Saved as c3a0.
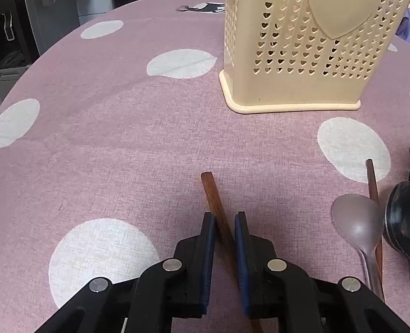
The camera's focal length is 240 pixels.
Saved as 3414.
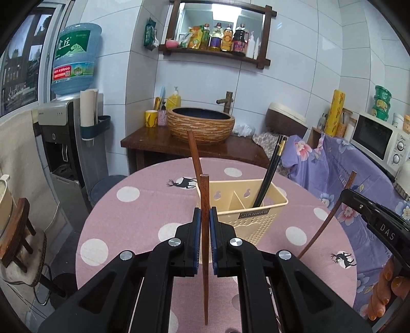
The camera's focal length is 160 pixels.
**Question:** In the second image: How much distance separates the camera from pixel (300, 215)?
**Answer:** Approximately 42.1 centimeters

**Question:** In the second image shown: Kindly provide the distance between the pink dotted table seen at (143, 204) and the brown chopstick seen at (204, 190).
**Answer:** Approximately 32.6 centimeters

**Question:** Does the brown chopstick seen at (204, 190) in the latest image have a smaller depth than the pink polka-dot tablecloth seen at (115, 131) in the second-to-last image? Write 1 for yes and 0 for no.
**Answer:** 1

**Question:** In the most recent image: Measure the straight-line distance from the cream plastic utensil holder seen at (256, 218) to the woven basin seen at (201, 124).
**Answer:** Approximately 56.8 centimeters

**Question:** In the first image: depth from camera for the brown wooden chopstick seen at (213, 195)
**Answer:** Approximately 13.9 centimeters

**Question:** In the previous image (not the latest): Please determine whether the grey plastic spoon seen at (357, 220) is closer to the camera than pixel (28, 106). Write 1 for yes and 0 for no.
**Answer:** 1

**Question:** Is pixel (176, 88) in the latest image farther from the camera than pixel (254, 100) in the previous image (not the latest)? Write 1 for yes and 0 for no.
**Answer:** 1

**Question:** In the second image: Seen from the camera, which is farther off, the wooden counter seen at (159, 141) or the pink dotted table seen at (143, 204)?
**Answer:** The wooden counter

